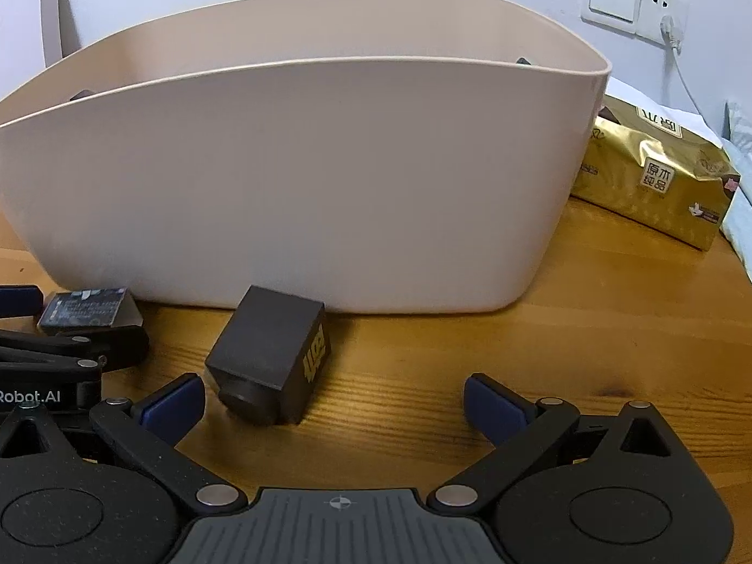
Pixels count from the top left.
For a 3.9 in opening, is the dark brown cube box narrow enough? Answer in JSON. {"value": true}
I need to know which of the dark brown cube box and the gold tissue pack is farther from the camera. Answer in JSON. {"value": "gold tissue pack"}
